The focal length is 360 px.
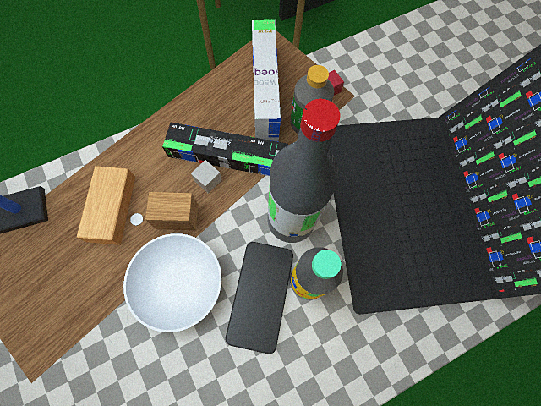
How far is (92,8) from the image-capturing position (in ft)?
5.928

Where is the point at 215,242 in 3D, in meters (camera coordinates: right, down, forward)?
(-0.086, 0.061, 0.558)

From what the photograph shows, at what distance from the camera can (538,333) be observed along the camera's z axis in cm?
136.1

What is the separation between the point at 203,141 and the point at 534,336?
1.480 m

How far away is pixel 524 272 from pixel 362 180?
0.253 meters

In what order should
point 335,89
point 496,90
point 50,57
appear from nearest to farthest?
point 496,90, point 335,89, point 50,57

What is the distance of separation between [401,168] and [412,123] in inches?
3.55

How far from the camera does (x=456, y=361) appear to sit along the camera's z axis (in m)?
1.323

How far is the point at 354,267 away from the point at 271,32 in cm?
39.2

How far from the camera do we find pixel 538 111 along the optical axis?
1.552 feet

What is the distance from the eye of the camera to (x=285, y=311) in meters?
0.527

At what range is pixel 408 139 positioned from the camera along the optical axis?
610 mm

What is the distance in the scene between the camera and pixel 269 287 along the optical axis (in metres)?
0.530

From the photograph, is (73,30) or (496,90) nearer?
(496,90)

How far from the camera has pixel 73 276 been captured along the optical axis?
1.757ft

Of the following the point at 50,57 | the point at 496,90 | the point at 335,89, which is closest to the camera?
the point at 496,90

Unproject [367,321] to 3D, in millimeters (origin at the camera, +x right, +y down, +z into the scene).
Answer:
(141, 173, 526)

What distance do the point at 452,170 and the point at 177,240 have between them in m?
0.455

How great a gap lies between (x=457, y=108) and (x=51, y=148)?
158.4cm

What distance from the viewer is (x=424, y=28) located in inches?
27.70

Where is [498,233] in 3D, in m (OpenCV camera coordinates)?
(0.330, 0.045, 0.522)

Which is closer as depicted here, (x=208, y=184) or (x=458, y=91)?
(x=208, y=184)

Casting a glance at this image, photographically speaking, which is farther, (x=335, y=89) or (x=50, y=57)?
(x=50, y=57)
